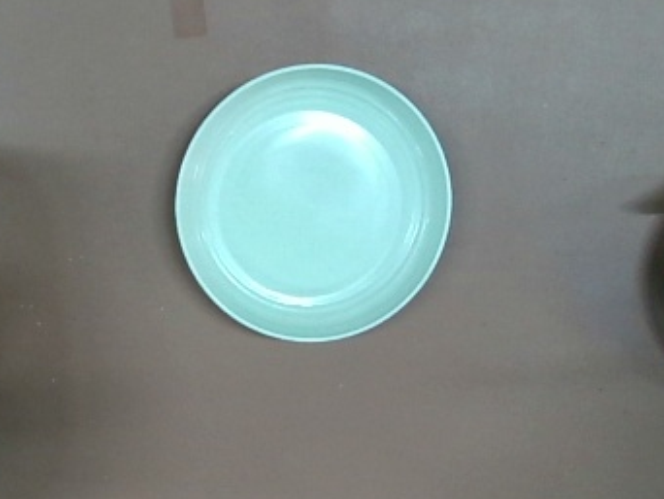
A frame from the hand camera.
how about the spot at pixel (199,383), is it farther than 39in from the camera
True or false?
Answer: false
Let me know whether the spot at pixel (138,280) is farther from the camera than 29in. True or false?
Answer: false
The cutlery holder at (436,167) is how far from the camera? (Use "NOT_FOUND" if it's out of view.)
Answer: NOT_FOUND
